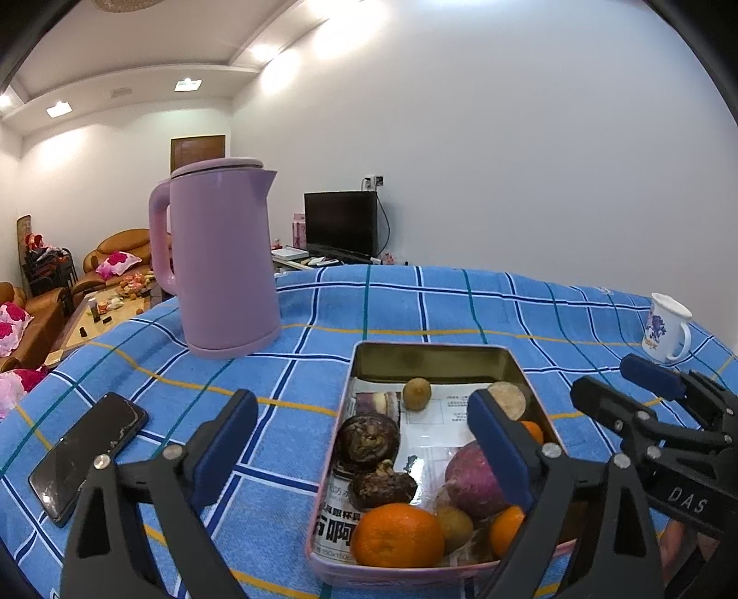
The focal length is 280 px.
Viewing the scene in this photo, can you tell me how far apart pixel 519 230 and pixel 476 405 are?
4.628 ft

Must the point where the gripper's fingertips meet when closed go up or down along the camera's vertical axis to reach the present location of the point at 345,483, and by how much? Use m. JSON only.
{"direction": "down", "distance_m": 0.076}

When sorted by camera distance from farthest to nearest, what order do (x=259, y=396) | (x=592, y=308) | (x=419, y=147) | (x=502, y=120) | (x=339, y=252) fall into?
(x=339, y=252) > (x=419, y=147) > (x=502, y=120) > (x=592, y=308) > (x=259, y=396)

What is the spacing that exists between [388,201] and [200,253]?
5.513ft

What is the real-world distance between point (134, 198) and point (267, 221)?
4.077m

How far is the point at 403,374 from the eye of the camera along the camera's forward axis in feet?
0.885

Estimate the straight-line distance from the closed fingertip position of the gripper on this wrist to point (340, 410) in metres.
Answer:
0.055

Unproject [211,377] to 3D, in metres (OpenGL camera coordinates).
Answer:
(-0.160, -0.067, -0.266)

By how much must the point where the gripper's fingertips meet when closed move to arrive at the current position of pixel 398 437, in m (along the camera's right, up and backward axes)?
(0.025, -0.045, -0.041)

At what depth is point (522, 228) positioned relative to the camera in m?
1.192

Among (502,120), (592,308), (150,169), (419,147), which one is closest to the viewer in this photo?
(592,308)

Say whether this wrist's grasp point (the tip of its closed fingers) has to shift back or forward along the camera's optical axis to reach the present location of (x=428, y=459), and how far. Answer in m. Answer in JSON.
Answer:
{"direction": "forward", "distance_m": 0.054}

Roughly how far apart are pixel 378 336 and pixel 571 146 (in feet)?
4.408

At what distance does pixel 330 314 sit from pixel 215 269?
176 mm

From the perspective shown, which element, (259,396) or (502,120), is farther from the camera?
(502,120)

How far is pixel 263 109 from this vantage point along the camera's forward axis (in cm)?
253.6

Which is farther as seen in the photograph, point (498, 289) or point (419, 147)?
point (419, 147)

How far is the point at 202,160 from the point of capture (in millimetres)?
3219

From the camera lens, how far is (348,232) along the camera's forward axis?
191.2cm

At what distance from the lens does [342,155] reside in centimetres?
191.6

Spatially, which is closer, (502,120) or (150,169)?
(502,120)

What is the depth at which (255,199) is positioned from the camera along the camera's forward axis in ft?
0.906

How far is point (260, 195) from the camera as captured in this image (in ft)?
0.922

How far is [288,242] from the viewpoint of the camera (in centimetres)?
276.6

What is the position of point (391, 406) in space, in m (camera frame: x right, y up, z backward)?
(0.022, -0.065, -0.191)

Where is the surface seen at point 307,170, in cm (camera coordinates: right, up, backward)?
(-47.9, 129.2, -225.4)

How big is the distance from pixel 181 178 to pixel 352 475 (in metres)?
0.321
